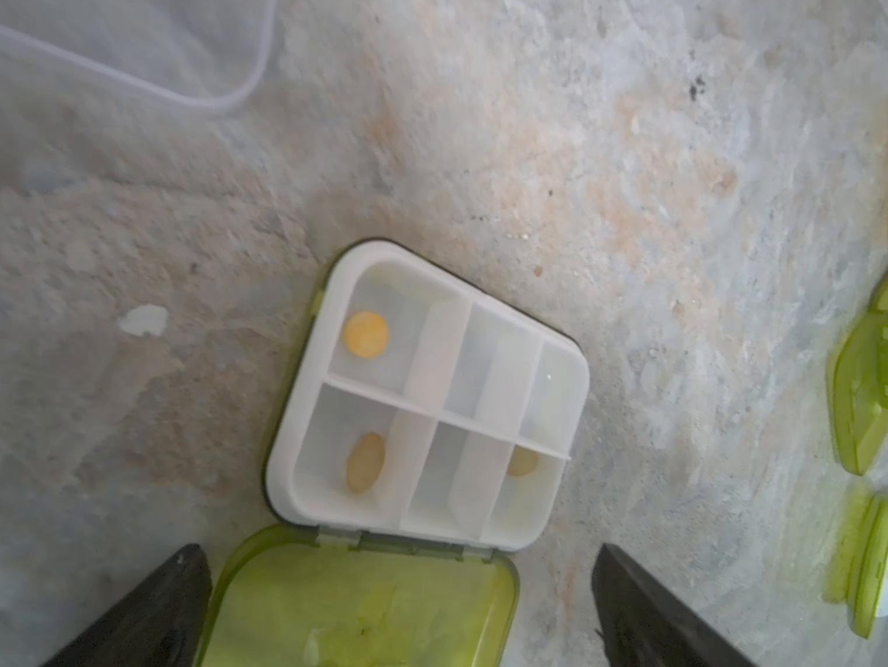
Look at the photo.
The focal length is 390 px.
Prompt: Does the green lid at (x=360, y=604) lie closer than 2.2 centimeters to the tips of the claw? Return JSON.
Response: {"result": false}

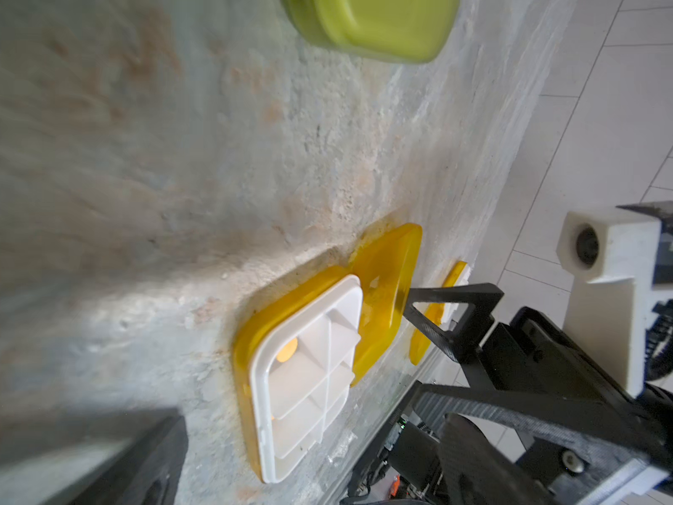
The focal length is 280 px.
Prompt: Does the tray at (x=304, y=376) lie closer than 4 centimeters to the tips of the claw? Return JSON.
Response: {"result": true}

